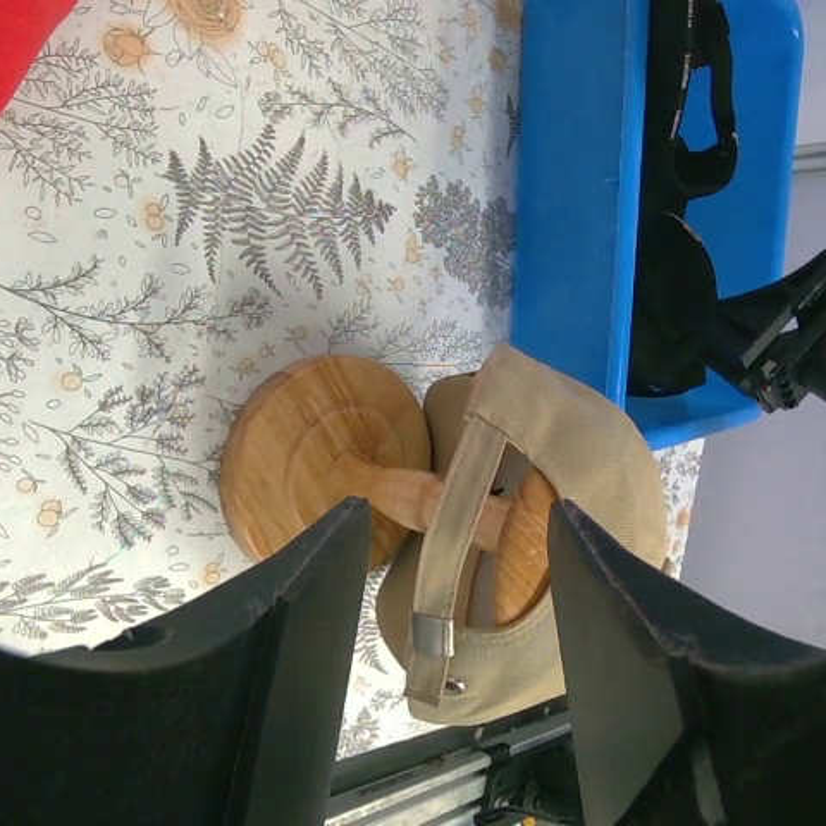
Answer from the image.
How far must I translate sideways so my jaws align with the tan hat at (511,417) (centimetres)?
Right by 2.1 centimetres.
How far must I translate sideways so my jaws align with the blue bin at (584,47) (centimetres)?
Right by 8.5 centimetres.
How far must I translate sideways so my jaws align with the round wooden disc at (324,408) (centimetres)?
Left by 8.8 centimetres.
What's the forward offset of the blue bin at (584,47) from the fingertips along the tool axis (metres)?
0.428 metres.
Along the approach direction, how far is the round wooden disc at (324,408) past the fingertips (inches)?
7.6 inches.
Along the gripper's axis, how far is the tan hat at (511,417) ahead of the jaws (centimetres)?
10.1 centimetres.
